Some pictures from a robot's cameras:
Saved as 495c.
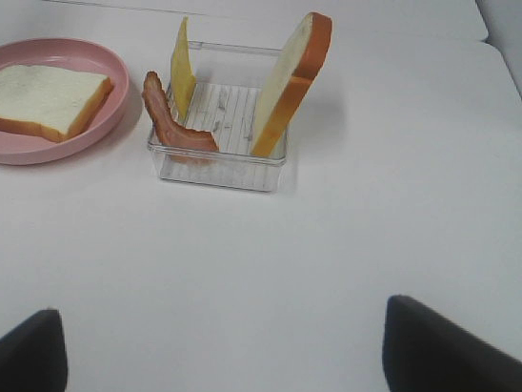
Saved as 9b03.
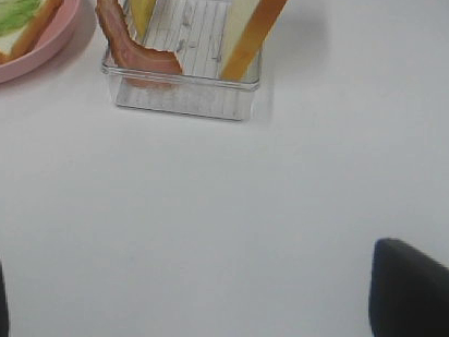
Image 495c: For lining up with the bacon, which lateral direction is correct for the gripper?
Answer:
left
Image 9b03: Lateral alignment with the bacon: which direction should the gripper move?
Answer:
left
